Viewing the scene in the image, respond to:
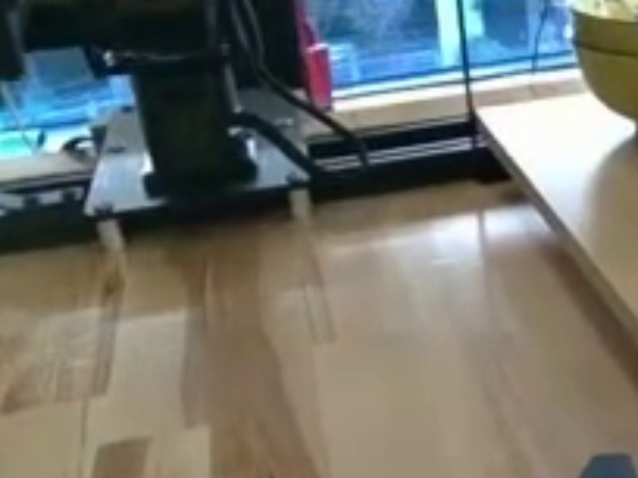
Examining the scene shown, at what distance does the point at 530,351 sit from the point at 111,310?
0.703ft

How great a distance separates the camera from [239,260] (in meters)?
0.566

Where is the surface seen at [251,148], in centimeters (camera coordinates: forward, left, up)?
(63.9, 3.6, 5.3)

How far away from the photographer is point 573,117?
1.830ft

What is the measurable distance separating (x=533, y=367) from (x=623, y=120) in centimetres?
18.3

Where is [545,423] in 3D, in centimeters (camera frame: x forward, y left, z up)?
(38.0, -8.6, -7.0)

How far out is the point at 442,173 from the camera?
24.41 inches

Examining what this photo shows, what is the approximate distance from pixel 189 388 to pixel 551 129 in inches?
9.32

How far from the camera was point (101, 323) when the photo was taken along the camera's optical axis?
525 mm

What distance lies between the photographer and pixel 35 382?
480 mm

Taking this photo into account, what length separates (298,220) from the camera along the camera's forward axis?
1.978 ft

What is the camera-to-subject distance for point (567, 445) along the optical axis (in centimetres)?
36.7

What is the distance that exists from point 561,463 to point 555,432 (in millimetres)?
20

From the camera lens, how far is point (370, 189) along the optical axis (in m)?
0.621

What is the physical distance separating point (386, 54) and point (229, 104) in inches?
115.61

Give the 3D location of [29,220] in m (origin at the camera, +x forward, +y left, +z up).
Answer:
(0.618, 0.154, 0.009)

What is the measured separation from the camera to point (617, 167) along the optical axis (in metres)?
0.485

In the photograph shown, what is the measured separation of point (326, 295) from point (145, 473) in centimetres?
14.4
